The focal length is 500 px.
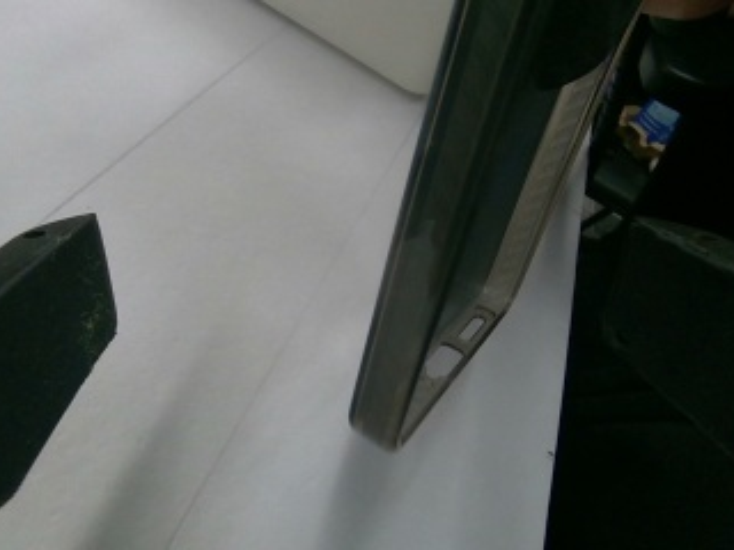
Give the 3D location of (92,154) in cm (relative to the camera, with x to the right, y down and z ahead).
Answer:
(-10.6, -4.6, 18.3)

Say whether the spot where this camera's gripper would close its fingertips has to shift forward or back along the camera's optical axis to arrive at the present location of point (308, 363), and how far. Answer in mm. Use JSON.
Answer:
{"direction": "forward", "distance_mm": 65}

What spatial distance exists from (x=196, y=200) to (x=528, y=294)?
15.4cm

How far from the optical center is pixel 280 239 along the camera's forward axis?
0.20 m

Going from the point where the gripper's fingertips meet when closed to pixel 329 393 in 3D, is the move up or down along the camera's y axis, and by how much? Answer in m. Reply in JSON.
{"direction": "down", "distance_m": 0.045}

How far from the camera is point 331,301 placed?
0.19m

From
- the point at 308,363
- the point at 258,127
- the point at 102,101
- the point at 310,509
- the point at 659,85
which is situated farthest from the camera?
the point at 659,85

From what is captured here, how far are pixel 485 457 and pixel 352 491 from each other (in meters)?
0.05

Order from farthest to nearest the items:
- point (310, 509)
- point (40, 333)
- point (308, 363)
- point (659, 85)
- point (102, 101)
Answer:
point (659, 85) → point (102, 101) → point (308, 363) → point (310, 509) → point (40, 333)

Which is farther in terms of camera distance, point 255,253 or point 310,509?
point 255,253

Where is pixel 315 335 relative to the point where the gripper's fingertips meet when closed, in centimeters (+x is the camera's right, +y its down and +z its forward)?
(-1.5, 2.7, 7.2)

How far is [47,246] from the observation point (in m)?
0.07

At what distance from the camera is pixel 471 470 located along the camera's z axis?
176 mm

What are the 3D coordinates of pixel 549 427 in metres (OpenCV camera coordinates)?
(0.071, 0.060, 0.200)

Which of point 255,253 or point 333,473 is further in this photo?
point 255,253

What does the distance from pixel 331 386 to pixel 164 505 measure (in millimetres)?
64

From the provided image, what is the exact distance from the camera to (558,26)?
67mm

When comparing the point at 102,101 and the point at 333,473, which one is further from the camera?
the point at 102,101

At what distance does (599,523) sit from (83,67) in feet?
0.90

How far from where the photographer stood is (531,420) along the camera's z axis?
19.8 cm

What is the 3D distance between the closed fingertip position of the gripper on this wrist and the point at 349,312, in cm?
8.6

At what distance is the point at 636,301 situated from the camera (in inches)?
3.58

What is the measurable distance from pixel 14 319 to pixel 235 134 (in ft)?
0.57

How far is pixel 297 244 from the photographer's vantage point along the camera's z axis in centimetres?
19.9

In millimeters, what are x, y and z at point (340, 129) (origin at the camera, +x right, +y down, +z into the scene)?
(-14, -73, 250)

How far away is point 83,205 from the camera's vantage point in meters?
0.17

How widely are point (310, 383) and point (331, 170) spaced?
10.6 cm
